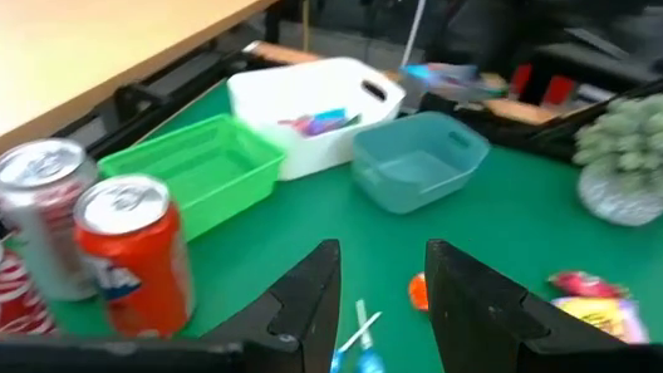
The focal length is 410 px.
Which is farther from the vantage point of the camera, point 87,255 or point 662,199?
point 662,199

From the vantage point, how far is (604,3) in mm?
287

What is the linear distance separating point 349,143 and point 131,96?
315mm

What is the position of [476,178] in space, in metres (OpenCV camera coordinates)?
(0.188, -0.010, 0.528)

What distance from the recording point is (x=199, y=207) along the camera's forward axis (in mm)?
372

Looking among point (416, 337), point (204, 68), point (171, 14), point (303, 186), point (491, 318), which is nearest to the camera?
point (491, 318)

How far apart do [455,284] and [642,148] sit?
46.6cm

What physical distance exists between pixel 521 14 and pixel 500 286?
0.306 meters

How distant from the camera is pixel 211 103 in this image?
614mm

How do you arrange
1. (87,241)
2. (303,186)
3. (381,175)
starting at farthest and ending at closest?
(303,186), (381,175), (87,241)

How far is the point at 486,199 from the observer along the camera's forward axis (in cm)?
49.7

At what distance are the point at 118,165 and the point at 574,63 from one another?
0.827 metres

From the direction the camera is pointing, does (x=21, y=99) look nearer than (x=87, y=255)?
No

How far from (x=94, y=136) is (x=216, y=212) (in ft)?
0.917

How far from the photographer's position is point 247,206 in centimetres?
43.7

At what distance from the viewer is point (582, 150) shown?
1.571ft

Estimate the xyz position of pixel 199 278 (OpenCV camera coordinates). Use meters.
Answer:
(-0.120, 0.083, 0.366)

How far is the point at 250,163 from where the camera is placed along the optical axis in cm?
47.1

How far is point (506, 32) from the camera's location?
1.063 ft

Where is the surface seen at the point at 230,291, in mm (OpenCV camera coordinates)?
(-89, 93, 357)

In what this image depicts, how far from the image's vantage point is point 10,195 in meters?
0.264

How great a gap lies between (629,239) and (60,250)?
22.41 inches

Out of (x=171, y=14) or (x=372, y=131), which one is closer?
(x=372, y=131)
